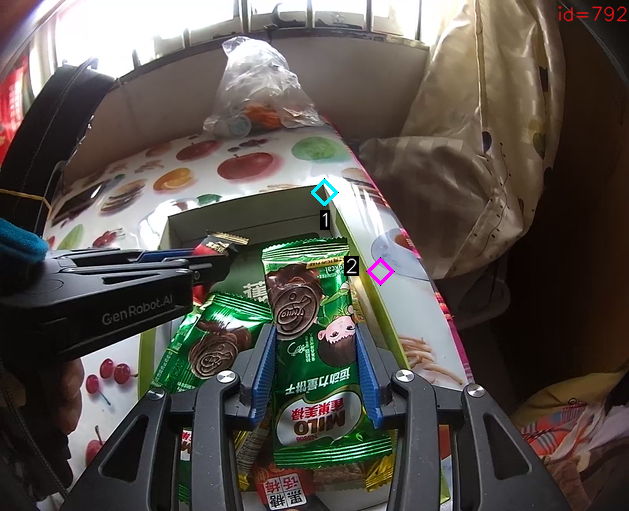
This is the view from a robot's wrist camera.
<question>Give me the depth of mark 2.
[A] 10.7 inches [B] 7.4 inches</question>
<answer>[B] 7.4 inches</answer>
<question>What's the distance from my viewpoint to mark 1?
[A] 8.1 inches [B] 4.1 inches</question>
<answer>[A] 8.1 inches</answer>
